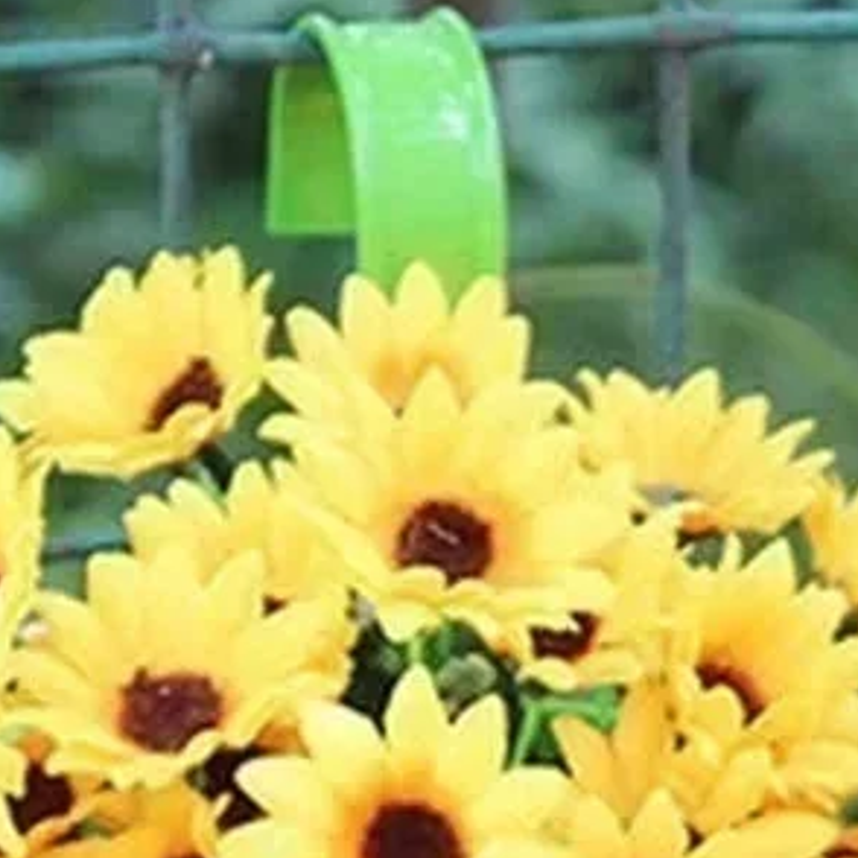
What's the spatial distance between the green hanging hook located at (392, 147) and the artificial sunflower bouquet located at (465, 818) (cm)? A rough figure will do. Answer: I get 11cm.
